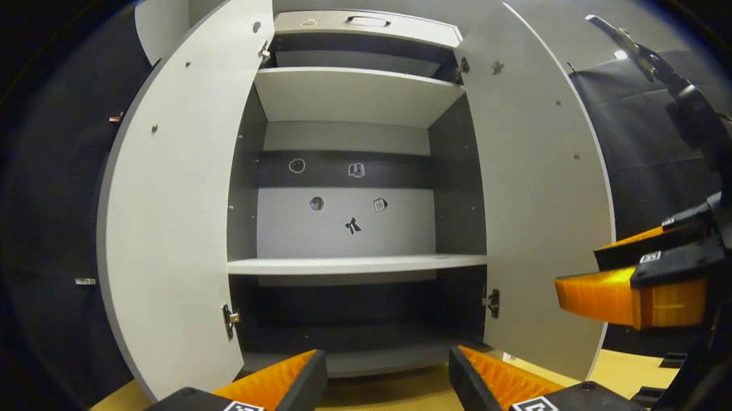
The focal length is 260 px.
In this picture, how far from the camera is the spot at (258, 306)? No need to be exact.
=> 0.54 m
In this picture, how far from the camera is the cabinet at (354, 181)? No need to be exact.
=> 0.69 m
In this picture, how far from the camera is the spot at (331, 64)? No need to be exact.
=> 0.66 m
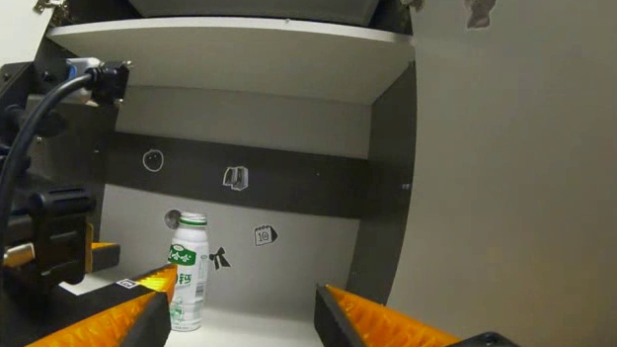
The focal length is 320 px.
In this picture, how far from the camera is the spot at (113, 277)? No need to be exact.
=> 0.47 m
In this picture, how far from the camera is the bottle at (189, 274)? No need to be exact.
=> 0.38 m
In this picture, how far from the camera is the spot at (418, 271)? No need to be exact.
=> 0.24 m
